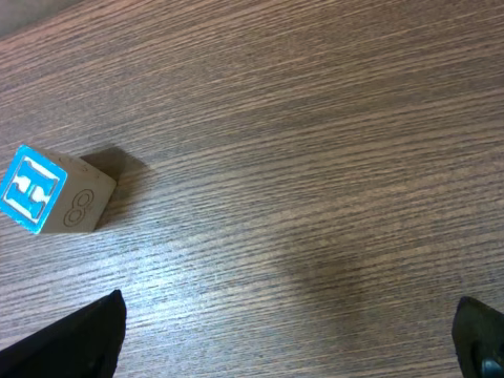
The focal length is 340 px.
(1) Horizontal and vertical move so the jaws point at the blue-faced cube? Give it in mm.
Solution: left by 99, then up by 10
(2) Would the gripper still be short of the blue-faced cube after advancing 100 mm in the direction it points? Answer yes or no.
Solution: no
